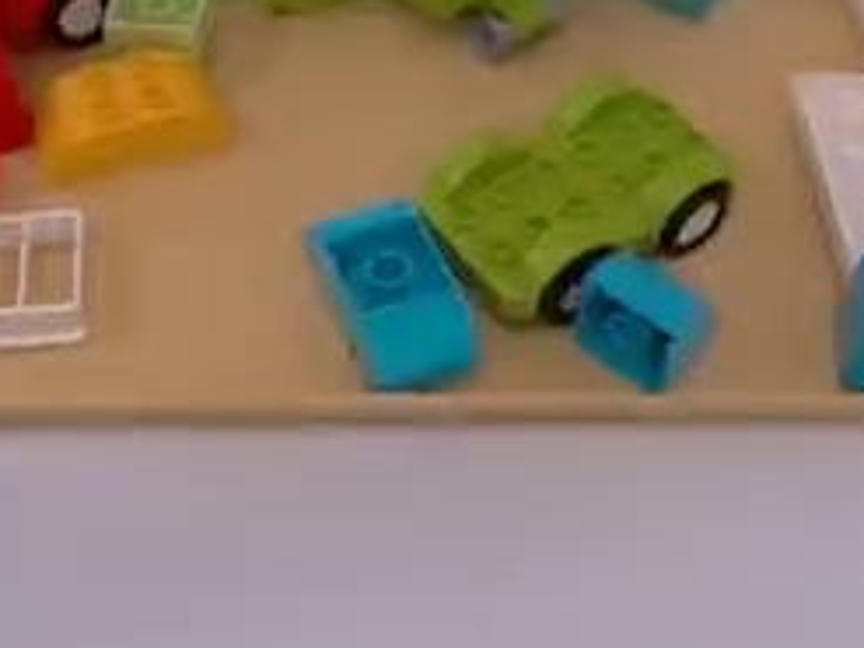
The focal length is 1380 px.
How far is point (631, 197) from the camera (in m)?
0.419
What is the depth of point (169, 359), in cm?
40.2
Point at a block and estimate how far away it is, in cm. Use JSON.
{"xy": [641, 320], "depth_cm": 38.8}
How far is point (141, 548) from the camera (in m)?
0.363
